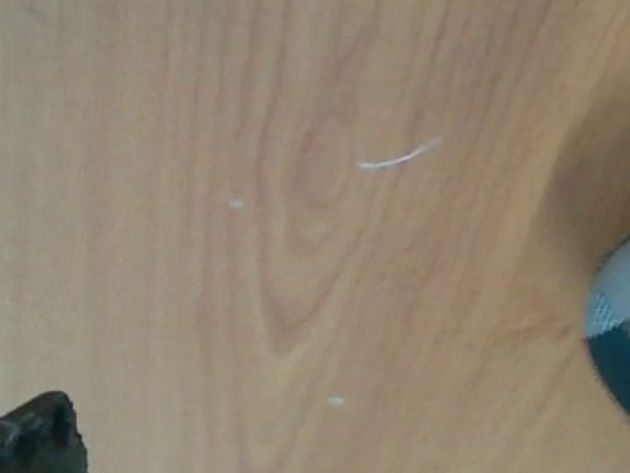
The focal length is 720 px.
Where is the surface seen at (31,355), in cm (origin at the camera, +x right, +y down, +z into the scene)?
(-12.2, 5.1, 32.3)

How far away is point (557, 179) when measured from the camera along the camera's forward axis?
0.534 feet

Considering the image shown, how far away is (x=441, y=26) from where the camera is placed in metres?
0.165

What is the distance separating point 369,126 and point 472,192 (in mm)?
32

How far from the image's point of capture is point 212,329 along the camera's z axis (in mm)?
250

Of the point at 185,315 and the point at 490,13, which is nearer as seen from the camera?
the point at 490,13

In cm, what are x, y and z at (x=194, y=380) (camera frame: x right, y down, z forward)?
(-4.3, 5.2, 26.6)

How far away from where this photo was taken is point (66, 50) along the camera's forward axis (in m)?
0.241

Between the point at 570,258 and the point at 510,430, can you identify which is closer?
the point at 570,258

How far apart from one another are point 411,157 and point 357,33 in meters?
0.035

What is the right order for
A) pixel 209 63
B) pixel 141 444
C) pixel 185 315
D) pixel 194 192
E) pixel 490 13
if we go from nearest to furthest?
pixel 490 13 → pixel 209 63 → pixel 194 192 → pixel 185 315 → pixel 141 444

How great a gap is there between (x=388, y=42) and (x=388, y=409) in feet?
0.359

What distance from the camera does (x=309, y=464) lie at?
24.7cm

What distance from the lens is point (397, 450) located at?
0.222 metres

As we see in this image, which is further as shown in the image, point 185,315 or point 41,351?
point 41,351

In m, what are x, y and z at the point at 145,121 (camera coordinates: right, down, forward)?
(-0.054, -0.037, 0.232)

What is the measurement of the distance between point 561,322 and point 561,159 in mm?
42

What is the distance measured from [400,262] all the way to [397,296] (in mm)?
11

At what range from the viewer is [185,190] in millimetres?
233

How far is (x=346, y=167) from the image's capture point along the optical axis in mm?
195

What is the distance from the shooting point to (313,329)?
224 mm

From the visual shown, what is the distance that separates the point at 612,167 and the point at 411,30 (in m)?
0.057

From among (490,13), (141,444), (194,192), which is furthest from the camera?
(141,444)
